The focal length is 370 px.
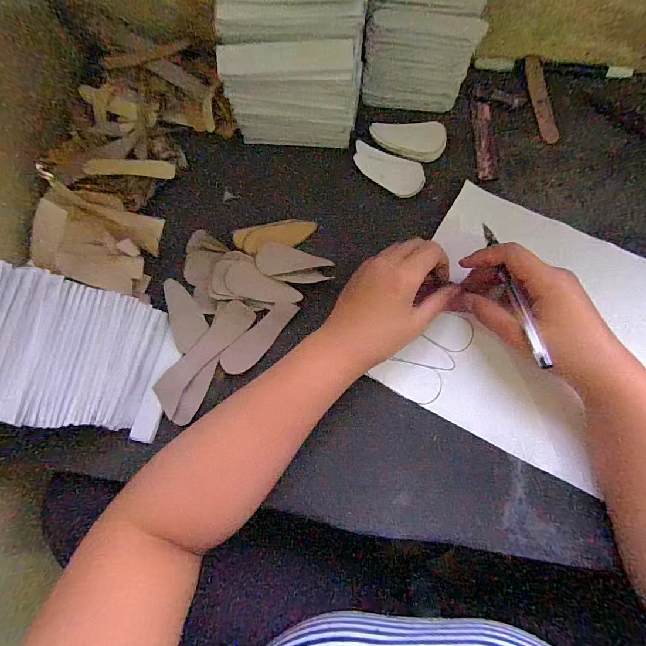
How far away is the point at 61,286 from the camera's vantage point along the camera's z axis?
0.886 feet

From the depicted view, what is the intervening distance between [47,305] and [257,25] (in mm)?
264

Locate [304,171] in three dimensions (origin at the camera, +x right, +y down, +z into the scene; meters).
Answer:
(-0.018, -0.150, 0.364)

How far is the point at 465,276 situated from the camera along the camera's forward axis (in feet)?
1.056

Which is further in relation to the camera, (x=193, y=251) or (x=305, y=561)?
(x=193, y=251)

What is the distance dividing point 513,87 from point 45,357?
0.475m

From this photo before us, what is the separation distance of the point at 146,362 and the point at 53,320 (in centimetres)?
8.0

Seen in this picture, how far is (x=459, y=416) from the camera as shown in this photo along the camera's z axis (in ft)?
1.042

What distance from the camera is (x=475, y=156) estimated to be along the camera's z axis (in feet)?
1.172

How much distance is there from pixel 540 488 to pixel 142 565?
302 mm

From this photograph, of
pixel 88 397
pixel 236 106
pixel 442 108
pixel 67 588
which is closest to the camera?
pixel 67 588

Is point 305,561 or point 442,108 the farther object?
point 442,108

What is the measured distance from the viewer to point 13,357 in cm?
25.1

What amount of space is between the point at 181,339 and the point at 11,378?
0.399ft

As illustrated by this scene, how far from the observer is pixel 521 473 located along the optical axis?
30.6 cm

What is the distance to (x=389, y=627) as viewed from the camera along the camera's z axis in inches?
9.94

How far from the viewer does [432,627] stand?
0.824 ft

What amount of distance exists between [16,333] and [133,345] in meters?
0.080

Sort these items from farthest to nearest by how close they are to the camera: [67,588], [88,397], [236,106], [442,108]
[442,108] → [236,106] → [88,397] → [67,588]

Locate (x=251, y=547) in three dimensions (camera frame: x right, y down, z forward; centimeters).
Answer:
(-5.7, 17.9, 29.3)

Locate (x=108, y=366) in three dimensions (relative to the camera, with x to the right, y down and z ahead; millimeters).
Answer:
(-176, 36, 301)

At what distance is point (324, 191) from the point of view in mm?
361

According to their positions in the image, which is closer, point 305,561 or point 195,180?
point 305,561
